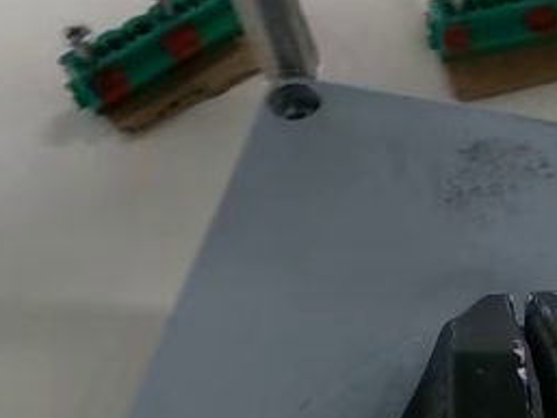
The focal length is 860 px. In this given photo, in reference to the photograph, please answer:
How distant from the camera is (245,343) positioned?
10.3 centimetres

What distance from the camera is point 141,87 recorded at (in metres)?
0.199

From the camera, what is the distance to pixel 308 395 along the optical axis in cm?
9.8

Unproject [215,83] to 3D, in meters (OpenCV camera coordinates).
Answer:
(-0.013, -0.028, 0.202)

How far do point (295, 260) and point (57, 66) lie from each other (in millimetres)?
118

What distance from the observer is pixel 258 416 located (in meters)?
0.097

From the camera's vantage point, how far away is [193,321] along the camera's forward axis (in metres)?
0.105

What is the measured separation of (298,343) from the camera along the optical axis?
10.2 cm

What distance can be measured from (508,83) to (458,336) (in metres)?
0.120

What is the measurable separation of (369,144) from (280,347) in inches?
1.26

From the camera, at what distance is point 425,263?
106 mm

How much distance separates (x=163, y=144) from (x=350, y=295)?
9.7cm

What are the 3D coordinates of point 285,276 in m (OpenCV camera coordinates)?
(0.001, 0.008, 0.107)

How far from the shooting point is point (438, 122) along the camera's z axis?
0.388 feet

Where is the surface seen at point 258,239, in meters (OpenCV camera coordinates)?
(-0.002, 0.004, 0.111)

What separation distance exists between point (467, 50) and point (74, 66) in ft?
0.279

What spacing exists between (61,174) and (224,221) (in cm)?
8.6

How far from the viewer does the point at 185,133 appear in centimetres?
19.5
